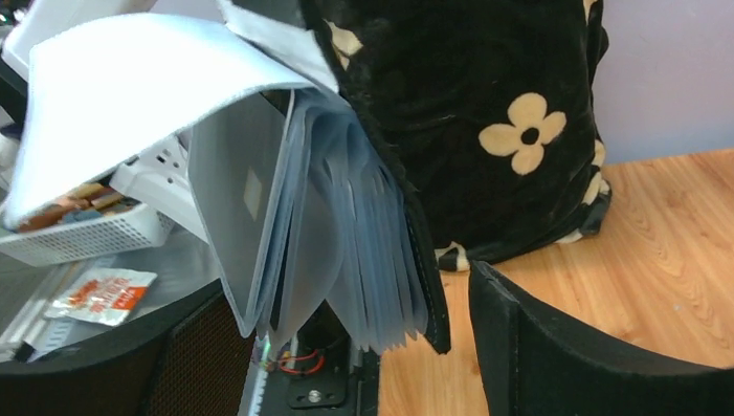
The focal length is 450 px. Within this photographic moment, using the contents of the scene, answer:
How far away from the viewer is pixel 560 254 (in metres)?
0.609

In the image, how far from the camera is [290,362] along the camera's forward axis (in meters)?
0.570

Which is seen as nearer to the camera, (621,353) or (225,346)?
(621,353)

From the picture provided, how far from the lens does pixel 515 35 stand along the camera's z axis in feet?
1.394

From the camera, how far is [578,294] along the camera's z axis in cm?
55.6

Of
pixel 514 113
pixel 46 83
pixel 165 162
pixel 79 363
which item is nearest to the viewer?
pixel 79 363

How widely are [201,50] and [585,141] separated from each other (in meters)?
0.554

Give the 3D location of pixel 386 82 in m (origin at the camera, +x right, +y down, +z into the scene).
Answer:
(0.022, -0.135, 0.484)

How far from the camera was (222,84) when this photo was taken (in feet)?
0.276

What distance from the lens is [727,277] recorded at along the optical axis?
20.65 inches

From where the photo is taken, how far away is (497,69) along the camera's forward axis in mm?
443

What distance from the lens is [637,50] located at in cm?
62.5

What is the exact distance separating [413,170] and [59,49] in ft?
1.474

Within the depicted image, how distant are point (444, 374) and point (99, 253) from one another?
65.2 cm

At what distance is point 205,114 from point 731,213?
738mm

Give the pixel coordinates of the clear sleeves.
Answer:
(353, 237)

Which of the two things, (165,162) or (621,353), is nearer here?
(621,353)

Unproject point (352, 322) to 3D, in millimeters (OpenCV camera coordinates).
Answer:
(-4, 32, 124)
